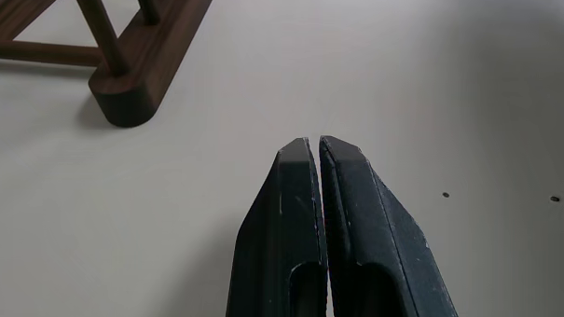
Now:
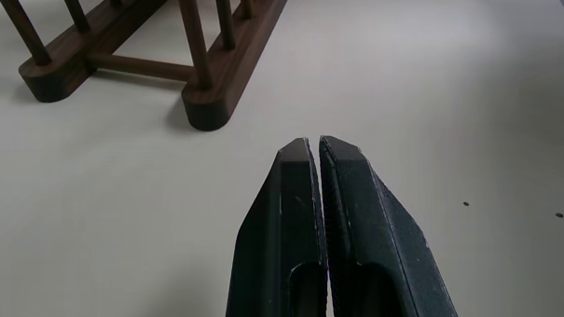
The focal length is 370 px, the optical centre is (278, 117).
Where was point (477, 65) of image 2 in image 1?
[447, 26]
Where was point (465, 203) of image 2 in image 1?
[445, 194]
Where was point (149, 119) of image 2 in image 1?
[55, 118]
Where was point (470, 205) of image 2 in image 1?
[451, 196]
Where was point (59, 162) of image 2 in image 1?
out of view
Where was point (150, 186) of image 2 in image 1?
[52, 204]
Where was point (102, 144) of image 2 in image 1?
out of view
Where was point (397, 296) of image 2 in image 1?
on the gripper
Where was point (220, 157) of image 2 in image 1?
[144, 158]
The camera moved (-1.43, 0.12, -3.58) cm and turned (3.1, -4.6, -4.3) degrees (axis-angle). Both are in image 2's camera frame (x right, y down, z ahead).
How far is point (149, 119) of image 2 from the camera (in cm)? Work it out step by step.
Same point in image 1: (55, 118)
Lens distortion: small
With the camera's turn undone = (55, 118) rotated by (-3.1, 4.6, 4.3) degrees = (93, 123)
Shift in x = 93 - 149 = -56 px
Pixels from centre = 93 - 278 = -185 px
Depth = (focal length · move right - pixels from centre · move ahead) / shift = (370 · (-1.43) - (-185) · (-3.58)) / (-56) = (-529.1 - 662.3) / (-56) = -1191.4 / (-56) = 21.3 cm
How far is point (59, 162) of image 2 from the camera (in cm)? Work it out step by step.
Same point in image 1: out of view, so can't triangulate
Depth ≈ 18.7 cm
